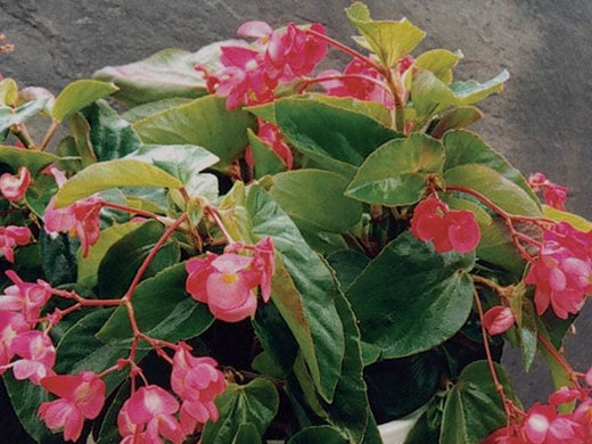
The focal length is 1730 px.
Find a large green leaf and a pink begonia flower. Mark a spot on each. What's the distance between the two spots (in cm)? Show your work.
Large green leaf: at (301, 290), depth ≈ 107.3 cm
Pink begonia flower: at (196, 387), depth ≈ 99.9 cm
Offset across the image ≈ 8.5 cm
Depth offset = 107.3 - 99.9 = 7.4 cm
Total distance = √(offset across the image² + depth offset²) = √(8.5² + 7.4²) = 11.3 cm
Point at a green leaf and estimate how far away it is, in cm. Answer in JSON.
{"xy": [466, 438], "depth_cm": 116.3}
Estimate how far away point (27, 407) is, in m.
1.149
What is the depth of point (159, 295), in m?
1.083
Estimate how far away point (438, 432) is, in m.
1.191
